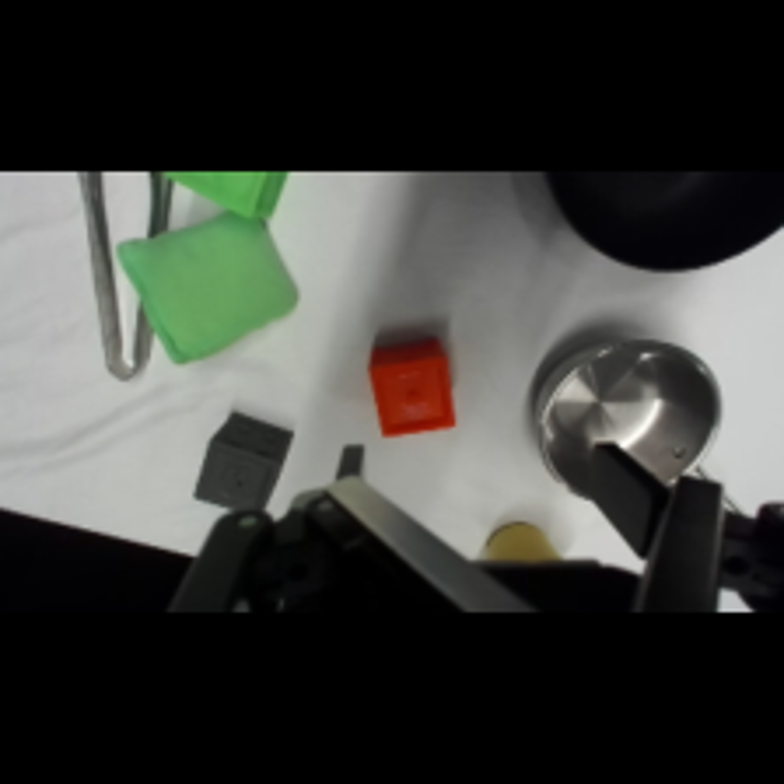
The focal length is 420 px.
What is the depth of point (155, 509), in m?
0.406
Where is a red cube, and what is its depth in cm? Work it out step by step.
Location: (411, 386)
Opposite edges: (377, 393), (450, 382)
Size in pixels = sqrt((450 - 377)^2 + (393 - 382)^2) = 74 px
Physical size: about 5.3 cm
Depth = focal length * physical size / size in pixels = 420 * 5.3 / 74 = 30.1 cm
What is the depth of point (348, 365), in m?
0.355
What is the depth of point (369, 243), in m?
0.319
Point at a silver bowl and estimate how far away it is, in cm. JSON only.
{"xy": [659, 404], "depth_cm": 35.5}
